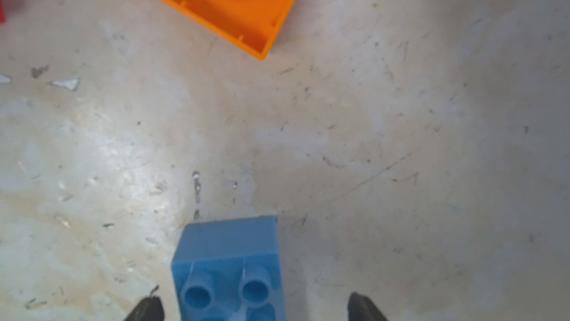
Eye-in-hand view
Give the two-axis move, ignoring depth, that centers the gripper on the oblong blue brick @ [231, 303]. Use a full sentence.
Relative to where the gripper currently aims, the oblong blue brick @ [231, 303] lies 0.008 m left and 0.003 m up.
